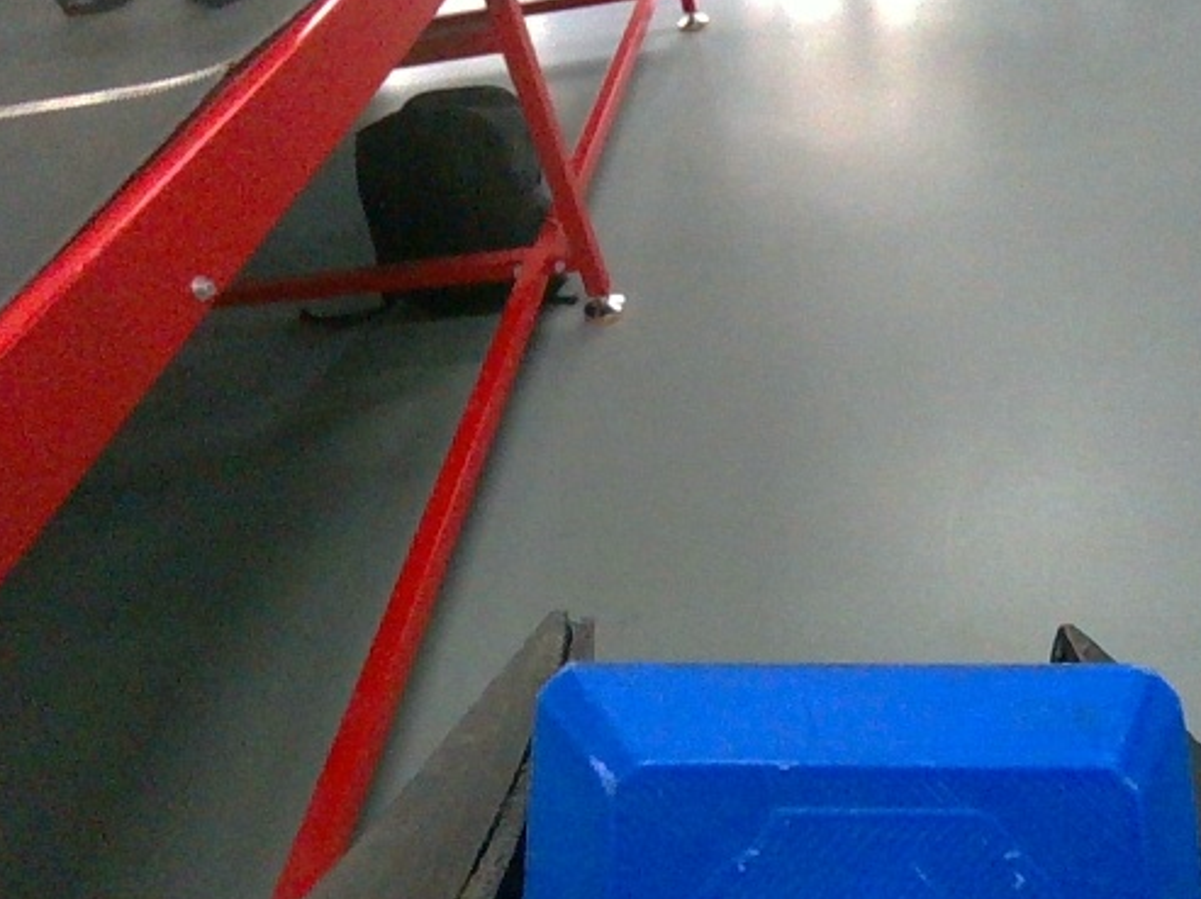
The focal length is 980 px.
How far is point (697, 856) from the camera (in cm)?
6.0
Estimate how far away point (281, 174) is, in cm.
88.6
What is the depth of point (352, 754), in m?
1.10
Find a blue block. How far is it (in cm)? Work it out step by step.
Location: (729, 817)
Edges: (529, 814), (1194, 814)
Size in pixels = 1194 − 529 = 665 px
Actual size ≈ 4.4 cm
Distance = focal length × actual size ÷ size in pixels = 980 × 4.4 ÷ 665 = 6.5 cm
